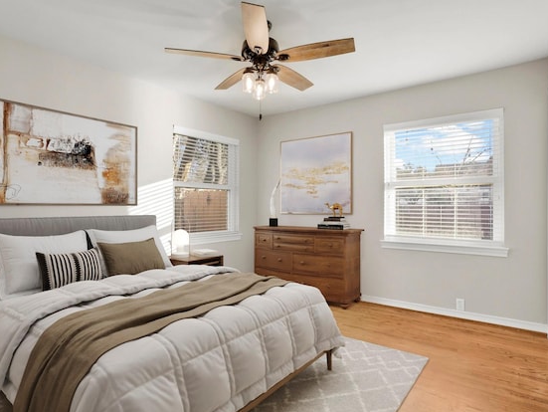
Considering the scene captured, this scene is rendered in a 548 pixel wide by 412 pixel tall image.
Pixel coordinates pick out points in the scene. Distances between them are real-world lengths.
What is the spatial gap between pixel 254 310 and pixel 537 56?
3586 mm

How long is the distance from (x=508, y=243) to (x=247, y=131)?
369 centimetres

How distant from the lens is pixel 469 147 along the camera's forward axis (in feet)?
12.8

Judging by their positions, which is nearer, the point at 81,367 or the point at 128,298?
the point at 81,367

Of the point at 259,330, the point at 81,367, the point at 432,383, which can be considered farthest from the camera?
the point at 432,383

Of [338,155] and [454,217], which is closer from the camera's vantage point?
[454,217]

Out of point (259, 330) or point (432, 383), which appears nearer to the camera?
point (259, 330)

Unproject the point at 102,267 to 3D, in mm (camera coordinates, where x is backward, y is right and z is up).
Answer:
(-2921, -1455, -521)

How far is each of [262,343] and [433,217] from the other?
9.69ft

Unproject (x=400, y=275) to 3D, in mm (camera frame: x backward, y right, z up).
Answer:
(-4307, 1549, -853)

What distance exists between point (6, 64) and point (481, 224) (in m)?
4.80

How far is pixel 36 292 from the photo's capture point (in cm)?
253

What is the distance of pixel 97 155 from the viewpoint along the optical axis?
3554 mm

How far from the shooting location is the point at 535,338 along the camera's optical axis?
3305 mm

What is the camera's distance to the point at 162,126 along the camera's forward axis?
4201 millimetres

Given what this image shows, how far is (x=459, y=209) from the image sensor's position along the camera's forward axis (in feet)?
13.0

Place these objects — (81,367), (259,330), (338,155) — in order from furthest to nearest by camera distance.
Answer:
(338,155) → (259,330) → (81,367)

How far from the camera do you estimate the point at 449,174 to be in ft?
13.2

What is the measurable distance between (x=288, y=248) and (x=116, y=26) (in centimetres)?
312

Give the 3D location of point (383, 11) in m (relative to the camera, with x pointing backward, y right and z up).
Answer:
(-2.60, 0.79, 1.41)

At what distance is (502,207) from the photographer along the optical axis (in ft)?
12.1

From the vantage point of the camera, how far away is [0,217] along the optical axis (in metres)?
2.89

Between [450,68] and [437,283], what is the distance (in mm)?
2341
